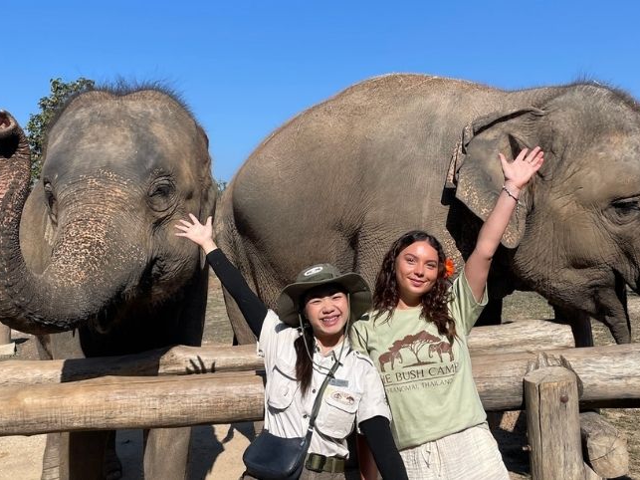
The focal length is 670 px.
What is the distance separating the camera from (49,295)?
7.48ft

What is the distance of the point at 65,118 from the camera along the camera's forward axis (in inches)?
132

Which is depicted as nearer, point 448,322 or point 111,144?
point 448,322

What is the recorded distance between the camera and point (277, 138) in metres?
5.19

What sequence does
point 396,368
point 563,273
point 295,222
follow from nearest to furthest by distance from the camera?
1. point 396,368
2. point 563,273
3. point 295,222

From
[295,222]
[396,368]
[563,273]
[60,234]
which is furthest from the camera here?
[295,222]

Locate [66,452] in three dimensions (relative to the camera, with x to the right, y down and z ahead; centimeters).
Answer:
(-136, 114, 356)

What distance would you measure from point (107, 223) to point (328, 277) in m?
1.11

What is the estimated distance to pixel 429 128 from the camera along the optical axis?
4.28 m

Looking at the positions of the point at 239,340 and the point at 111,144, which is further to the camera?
the point at 239,340

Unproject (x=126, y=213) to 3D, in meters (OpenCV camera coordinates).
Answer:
(-0.84, -0.11, 2.87)

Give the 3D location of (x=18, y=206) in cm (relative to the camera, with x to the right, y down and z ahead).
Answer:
(-96, -11, 210)

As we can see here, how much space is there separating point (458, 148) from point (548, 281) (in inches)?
38.5

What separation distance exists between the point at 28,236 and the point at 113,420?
179 cm

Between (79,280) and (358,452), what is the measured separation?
3.86 feet

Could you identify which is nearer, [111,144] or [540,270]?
[111,144]

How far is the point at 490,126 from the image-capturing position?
13.0 feet

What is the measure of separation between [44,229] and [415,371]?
2.30 metres

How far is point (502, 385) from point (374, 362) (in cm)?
59

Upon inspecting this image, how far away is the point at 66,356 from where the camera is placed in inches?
145

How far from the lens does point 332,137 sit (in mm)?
4706

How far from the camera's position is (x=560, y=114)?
3.99 metres

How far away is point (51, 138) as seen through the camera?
3.32 m
